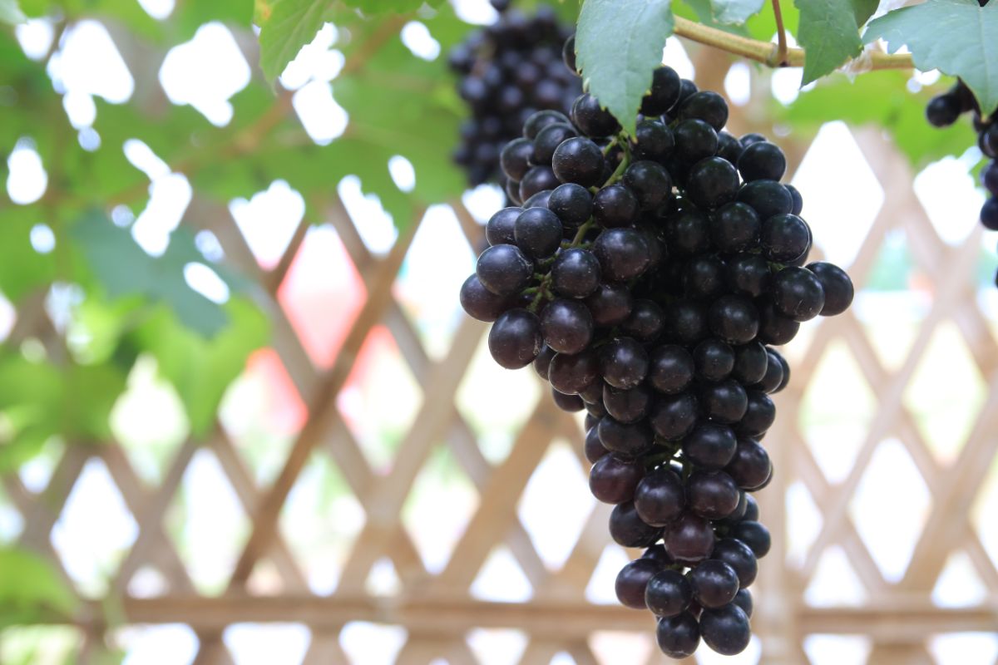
the vine branch at pixel (770, 48) camera distance = 0.467 m
